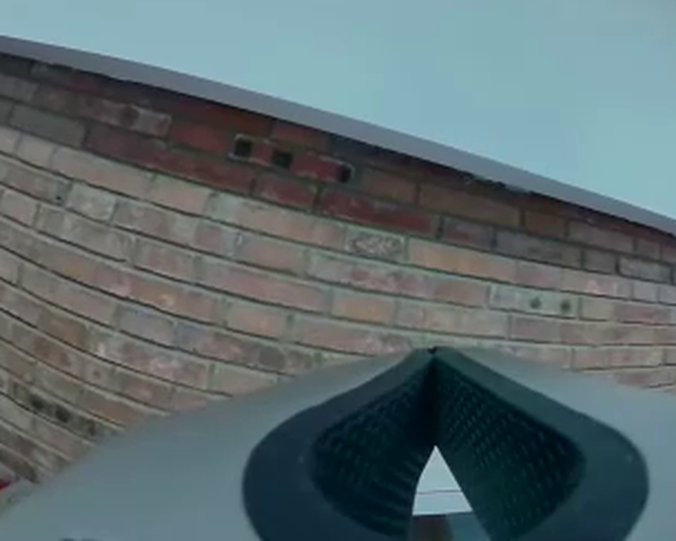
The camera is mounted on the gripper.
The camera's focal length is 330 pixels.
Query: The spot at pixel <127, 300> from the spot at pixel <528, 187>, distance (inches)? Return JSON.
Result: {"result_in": 31.1}
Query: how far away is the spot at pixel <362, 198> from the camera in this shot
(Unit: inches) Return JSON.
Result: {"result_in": 24.5}
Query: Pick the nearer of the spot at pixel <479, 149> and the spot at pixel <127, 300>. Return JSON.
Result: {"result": "spot at pixel <479, 149>"}
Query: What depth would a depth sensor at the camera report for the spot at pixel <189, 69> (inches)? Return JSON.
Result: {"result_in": 18.1}
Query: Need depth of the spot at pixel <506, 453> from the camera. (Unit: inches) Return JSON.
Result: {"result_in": 3.0}
